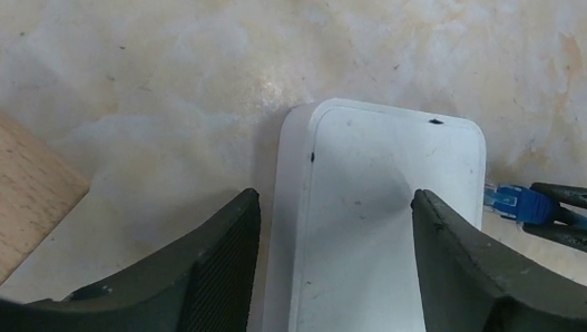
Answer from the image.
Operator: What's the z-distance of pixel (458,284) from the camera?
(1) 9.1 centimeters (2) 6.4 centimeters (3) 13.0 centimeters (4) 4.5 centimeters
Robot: 1
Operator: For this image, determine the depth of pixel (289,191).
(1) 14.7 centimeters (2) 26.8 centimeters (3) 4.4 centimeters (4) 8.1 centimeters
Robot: 1
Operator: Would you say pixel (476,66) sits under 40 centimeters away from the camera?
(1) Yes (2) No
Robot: 1
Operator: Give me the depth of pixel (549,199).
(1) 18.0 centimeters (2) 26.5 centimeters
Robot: 1
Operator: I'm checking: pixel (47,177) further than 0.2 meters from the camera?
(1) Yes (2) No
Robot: 2
